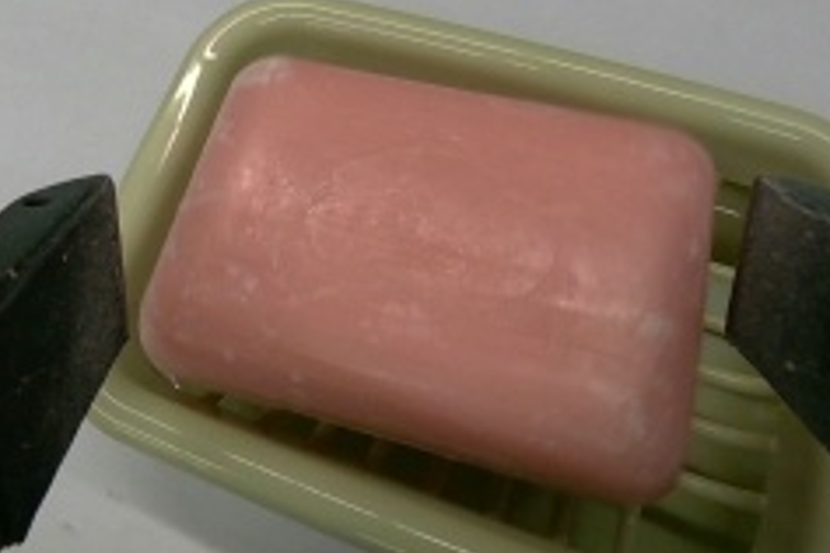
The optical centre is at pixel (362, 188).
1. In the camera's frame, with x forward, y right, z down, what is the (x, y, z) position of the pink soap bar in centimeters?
(10.6, 0.9, 1.2)
